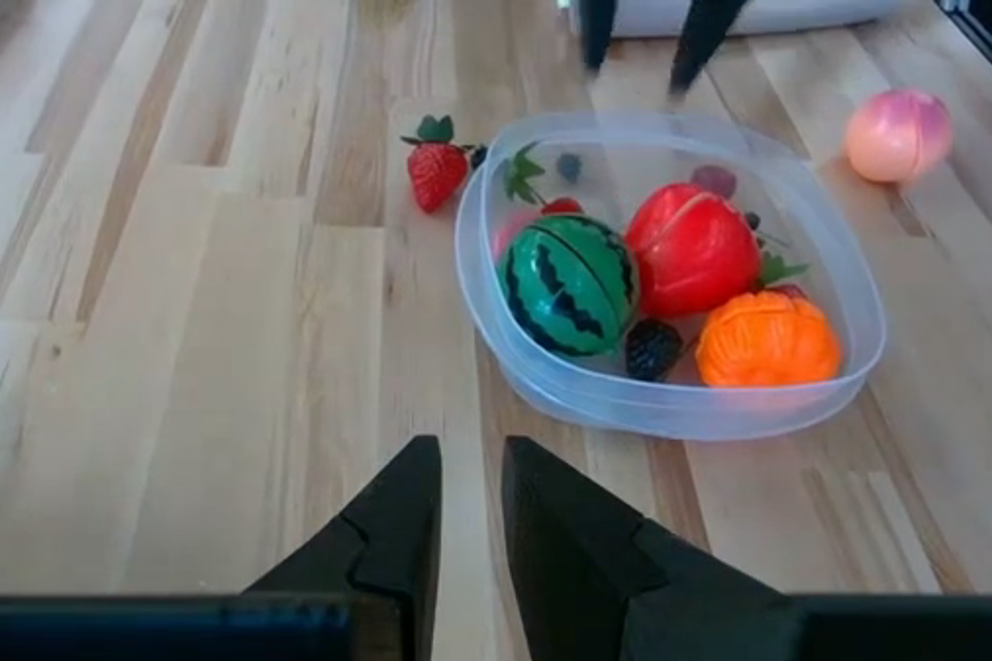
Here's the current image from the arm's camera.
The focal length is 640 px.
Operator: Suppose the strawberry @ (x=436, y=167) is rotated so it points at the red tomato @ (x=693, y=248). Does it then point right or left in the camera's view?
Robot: right
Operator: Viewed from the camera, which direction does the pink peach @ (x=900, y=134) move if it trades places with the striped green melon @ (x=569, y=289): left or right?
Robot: left
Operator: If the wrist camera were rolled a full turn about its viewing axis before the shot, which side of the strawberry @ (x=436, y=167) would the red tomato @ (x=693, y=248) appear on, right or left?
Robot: right
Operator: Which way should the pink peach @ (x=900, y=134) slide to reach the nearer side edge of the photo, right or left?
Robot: right
